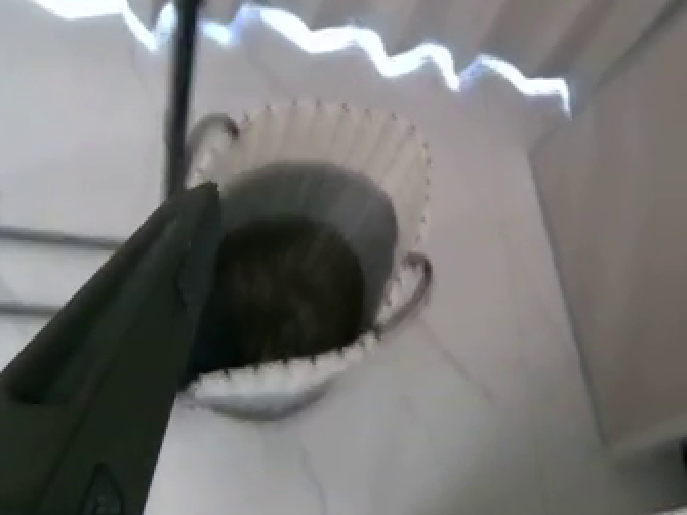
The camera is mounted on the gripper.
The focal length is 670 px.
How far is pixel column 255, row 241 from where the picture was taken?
~122.4 cm.
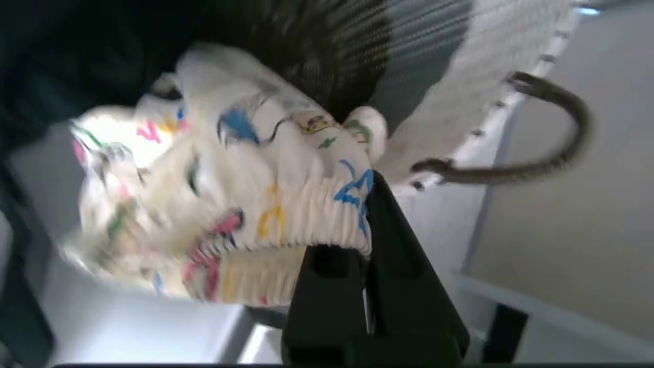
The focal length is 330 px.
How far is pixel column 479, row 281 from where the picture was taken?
~88.6 cm.
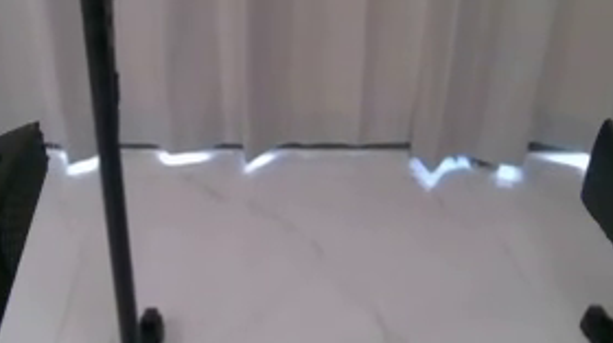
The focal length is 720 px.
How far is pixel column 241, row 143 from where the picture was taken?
~160.3 cm.
